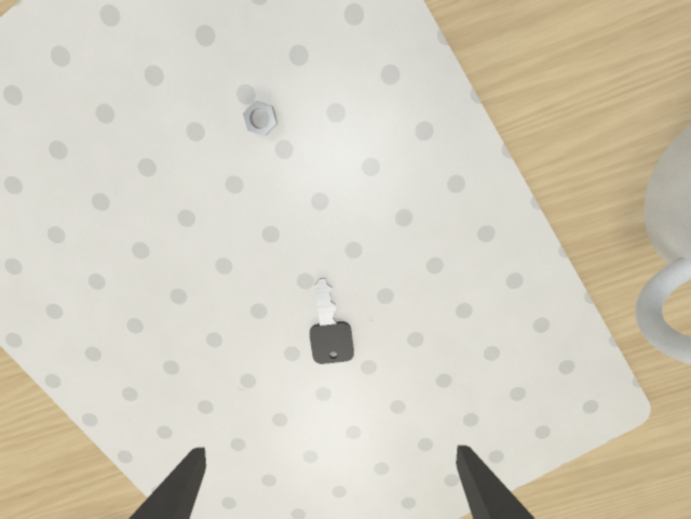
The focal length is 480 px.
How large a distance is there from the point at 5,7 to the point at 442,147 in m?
0.20

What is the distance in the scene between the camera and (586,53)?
208 millimetres

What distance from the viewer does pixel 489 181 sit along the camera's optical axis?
222 millimetres

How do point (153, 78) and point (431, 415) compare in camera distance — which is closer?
point (153, 78)

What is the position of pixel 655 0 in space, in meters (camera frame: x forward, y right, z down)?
(0.202, 0.129, -0.108)

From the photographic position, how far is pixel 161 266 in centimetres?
23.4

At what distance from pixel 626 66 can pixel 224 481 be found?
288 millimetres

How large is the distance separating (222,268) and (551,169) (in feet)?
0.53

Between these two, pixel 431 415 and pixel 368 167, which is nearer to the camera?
pixel 368 167

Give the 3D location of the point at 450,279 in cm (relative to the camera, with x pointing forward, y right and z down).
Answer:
(23.6, 5.1, 1.0)

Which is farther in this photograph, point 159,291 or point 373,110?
point 159,291

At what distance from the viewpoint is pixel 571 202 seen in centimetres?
22.7

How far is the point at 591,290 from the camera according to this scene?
239mm

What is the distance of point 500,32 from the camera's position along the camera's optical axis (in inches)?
8.10

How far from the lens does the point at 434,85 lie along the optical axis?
0.689 ft

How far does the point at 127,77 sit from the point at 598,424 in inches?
11.35

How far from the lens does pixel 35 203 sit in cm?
22.6
